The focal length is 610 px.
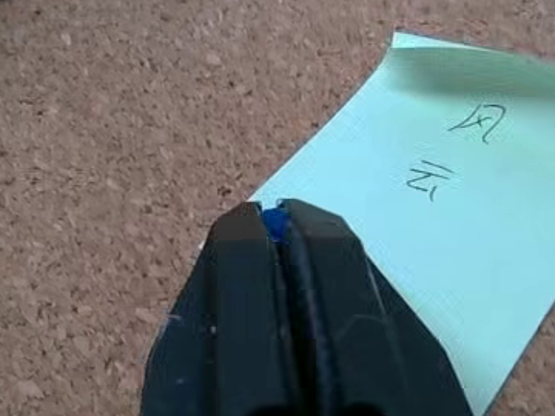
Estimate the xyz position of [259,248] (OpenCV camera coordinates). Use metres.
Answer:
(-0.003, 0.005, 0.081)

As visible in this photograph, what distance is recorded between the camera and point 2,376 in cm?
9.4

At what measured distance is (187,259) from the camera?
107 millimetres

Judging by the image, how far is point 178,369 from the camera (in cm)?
6.6

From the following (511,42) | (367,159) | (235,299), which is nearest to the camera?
(235,299)

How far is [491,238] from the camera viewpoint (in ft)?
0.368

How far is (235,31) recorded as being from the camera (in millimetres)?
142

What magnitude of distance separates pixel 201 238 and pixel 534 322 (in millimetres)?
57

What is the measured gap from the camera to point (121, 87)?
13.0cm

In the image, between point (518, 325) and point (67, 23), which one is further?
point (67, 23)

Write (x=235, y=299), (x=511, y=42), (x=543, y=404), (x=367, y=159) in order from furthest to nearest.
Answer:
(x=511, y=42), (x=367, y=159), (x=543, y=404), (x=235, y=299)

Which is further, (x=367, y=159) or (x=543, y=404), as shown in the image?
(x=367, y=159)

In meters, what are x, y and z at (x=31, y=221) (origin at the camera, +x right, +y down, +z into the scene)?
(-0.046, 0.003, 0.110)

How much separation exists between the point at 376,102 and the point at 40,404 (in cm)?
8.8

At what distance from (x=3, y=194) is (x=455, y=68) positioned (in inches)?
3.92

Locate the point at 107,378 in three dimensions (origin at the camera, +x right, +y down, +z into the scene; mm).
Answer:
(-27, 27, 95)

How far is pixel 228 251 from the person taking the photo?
0.080 meters

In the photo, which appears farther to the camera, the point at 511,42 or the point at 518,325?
the point at 511,42

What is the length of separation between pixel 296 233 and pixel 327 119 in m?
0.048

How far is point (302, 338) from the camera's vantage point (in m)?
0.072

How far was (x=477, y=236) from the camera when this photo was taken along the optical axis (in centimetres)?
11.2

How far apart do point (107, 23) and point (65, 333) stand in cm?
8.0
